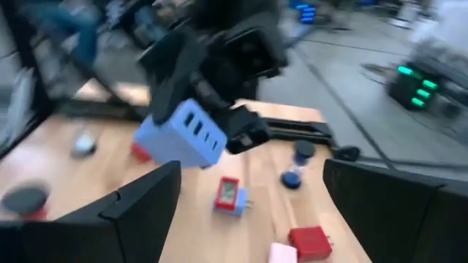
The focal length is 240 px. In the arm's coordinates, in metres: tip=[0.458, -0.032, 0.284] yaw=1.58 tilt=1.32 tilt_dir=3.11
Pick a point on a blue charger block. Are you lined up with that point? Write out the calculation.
Blue charger block: pixel (187, 141)
Spot straight below the gripper: below the picture
Gap right in the picture ≈ -0.038 m
Gap up in the picture ≈ 0.046 m
Picture right, in the arm's axes = (cos(yaw), sin(yaw)) = (cos(1.58), sin(1.58)) = (-0.009, 1.000)
Picture up, in the arm's axes = (-sin(yaw), cos(yaw)) = (-1.000, -0.009)
Move = gap right × picture right + gap up × picture up = -0.038 × (-0.009, 1.000) + 0.046 × (-1.000, -0.009) = (-0.046, -0.038) m
Goal = tip + move = (0.458, -0.032) + (-0.046, -0.038) = (0.412, -0.070) m
Length of the move = √((-0.046)² + (-0.038)²) = 0.060 m
Lined up (within 0.02 m)? 0.060 ≥ 0.02, so no
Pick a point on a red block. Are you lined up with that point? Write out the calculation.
Red block: pixel (308, 238)
Spot straight below the gripper: below the picture
Gap right in the picture ≈ 0.156 m
Gap up in the picture ≈ 0.136 m
Picture right, in the arm's axes = (cos(yaw), sin(yaw)) = (cos(1.58), sin(1.58)) = (-0.009, 1.000)
Picture up, in the arm's axes = (-sin(yaw), cos(yaw)) = (-1.000, -0.009)
Move = gap right × picture right + gap up × picture up = 0.156 × (-0.009, 1.000) + 0.136 × (-1.000, -0.009) = (-0.137, 0.155) m
Goal = tip + move = (0.458, -0.032) + (-0.137, 0.155) = (0.321, 0.123) m
Length of the move = √((-0.137)² + 0.155²) = 0.207 m
Lined up (within 0.02 m)? 0.207 ≥ 0.02, so no
